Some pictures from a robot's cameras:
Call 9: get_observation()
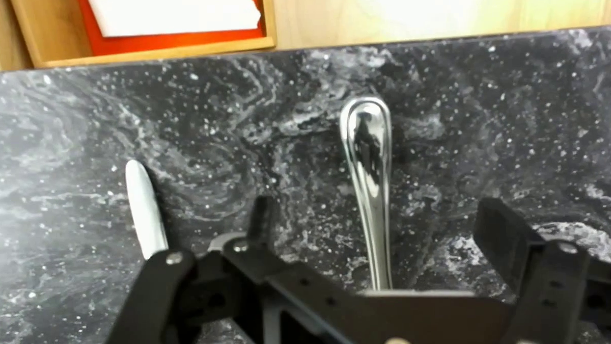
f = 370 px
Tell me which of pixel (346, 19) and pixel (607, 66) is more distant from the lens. pixel (346, 19)
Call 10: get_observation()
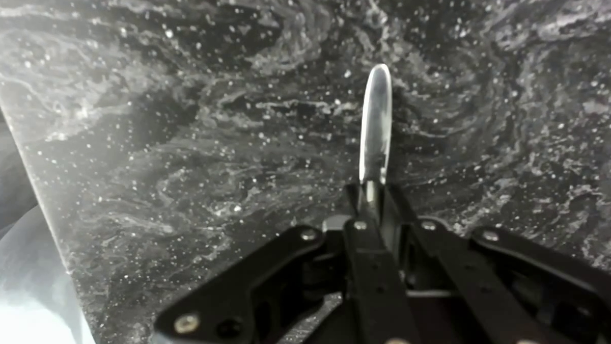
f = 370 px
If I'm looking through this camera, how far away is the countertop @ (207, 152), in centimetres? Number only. 16.9
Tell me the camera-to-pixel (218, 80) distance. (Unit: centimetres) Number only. 15.6
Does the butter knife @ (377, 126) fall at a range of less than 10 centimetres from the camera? No.
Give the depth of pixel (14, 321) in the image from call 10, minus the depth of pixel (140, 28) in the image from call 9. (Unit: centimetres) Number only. 19.5
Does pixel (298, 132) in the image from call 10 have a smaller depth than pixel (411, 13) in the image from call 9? Yes.
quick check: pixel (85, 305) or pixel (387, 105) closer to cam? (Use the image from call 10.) pixel (387, 105)
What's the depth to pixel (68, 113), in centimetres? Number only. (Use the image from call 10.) 16.3
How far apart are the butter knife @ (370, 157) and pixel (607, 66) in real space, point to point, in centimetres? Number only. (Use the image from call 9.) 11.0
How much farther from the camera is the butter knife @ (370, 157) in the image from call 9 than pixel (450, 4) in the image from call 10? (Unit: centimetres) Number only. 2.6
